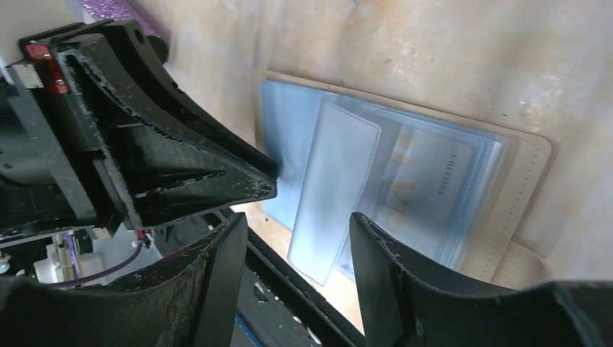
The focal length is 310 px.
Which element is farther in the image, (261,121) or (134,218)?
(261,121)

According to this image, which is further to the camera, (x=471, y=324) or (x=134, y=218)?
(x=134, y=218)

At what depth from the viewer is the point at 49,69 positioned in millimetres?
127

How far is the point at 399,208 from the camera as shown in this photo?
0.151 m

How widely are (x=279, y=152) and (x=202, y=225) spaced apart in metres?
0.158

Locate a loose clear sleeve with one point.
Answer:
(328, 196)

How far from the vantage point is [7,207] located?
0.157m

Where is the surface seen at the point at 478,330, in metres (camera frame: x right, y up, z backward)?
(0.026, -0.024, -0.047)

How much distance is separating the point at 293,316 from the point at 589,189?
0.645 ft

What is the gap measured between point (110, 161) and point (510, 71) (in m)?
0.174

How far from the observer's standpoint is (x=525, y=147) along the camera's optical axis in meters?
0.114

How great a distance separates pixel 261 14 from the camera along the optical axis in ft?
0.666

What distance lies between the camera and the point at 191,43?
0.273 m

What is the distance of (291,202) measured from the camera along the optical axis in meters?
0.206

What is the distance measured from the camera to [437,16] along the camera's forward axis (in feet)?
0.420

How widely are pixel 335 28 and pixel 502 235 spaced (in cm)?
12.7

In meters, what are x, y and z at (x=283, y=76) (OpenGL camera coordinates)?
(-0.015, 0.062, -0.197)

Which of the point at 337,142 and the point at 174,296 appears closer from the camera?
the point at 174,296
